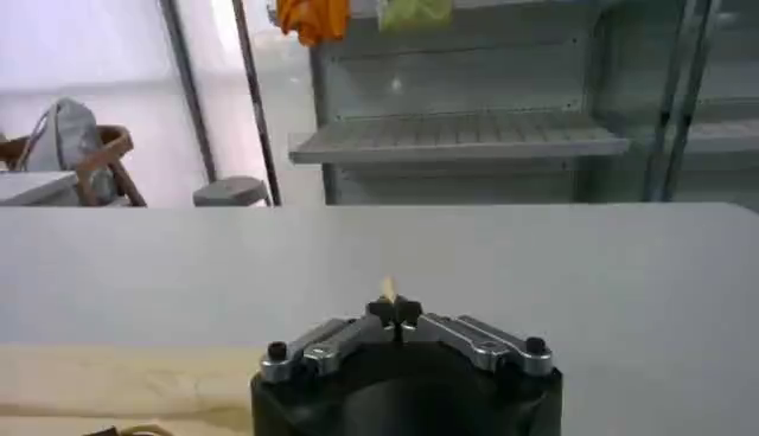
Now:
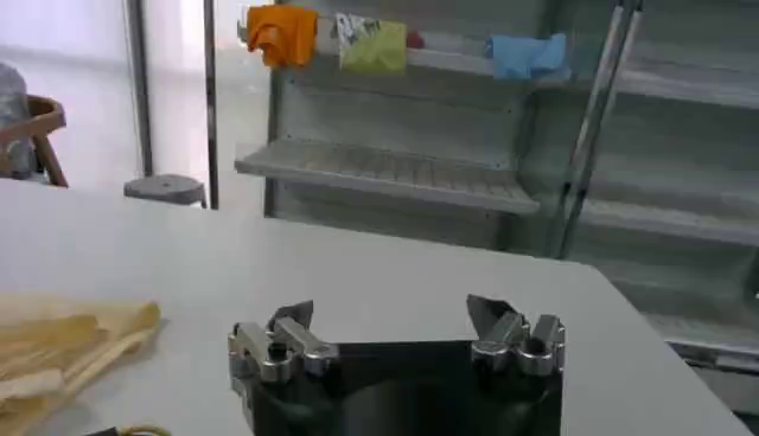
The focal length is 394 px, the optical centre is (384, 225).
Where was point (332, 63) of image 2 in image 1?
[371, 27]
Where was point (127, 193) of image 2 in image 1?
[196, 202]
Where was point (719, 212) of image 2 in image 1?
out of view
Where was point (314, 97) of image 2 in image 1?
[357, 71]
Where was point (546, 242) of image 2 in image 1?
[643, 183]
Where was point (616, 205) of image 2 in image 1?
[728, 126]
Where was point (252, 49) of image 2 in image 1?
[285, 32]
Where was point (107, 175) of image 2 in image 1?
[177, 188]
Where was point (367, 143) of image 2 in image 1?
[419, 109]
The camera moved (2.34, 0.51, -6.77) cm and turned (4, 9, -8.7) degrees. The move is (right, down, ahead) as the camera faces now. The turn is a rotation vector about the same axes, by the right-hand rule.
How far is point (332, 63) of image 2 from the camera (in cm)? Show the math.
In image 1: (371, 27)
Lens distortion: small
Without the rotation = (371, 27) rotated by (-4, -9, 8.7) degrees = (338, 54)
Parallax in y = 54 - 63 = -9 px, too small to triangulate
Depth ≈ 138.9 cm
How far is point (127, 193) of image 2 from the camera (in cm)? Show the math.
In image 1: (196, 202)
Lens distortion: small
Without the rotation = (196, 202) rotated by (-4, -9, 8.7) degrees = (119, 193)
Parallax in x = 119 - 127 = -8 px, too small to triangulate
Depth ≈ 154.4 cm
